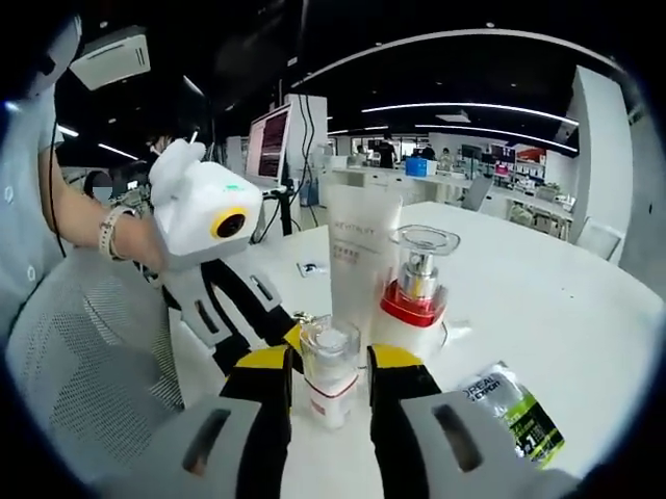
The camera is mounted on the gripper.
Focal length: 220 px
Prompt: Is the point at (480, 399) nearer to the point the photo was taken from than the point at (175, 154)? (Y/N)
Response: N

Prompt: What's the distance from my viewpoint to the point at (444, 190)? Tell me briefly.
Response: From where the picture was taken, the point at (444, 190) is about 2785 millimetres away.

Prompt: is the point at (435, 140) further away than 2000 millimetres from cam
(Y/N)
Response: Y

Prompt: Could you estimate how far the point at (375, 202) is from the camera? Tell me briefly.
Response: The z-distance from the camera to the point at (375, 202) is 128 millimetres.

